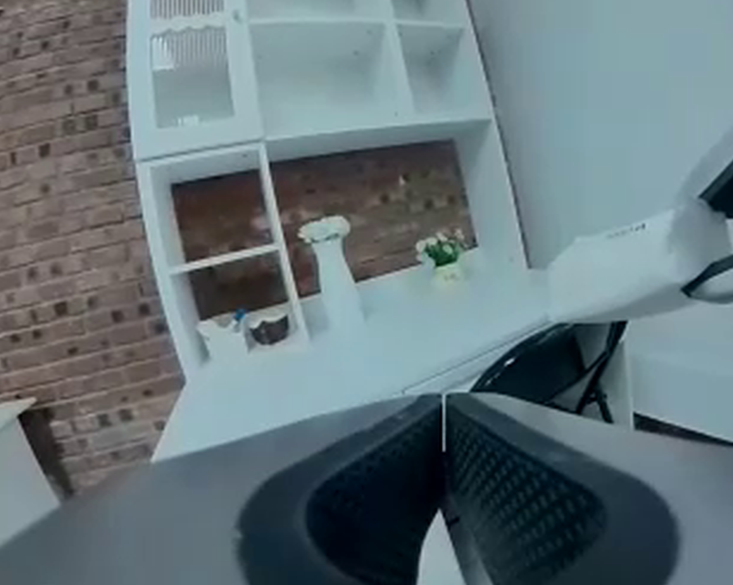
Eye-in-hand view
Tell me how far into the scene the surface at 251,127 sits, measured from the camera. 0.785 metres
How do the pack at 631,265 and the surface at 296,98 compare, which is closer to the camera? the pack at 631,265
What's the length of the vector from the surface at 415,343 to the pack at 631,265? 0.594 metres
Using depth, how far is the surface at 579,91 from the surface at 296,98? 0.944 metres
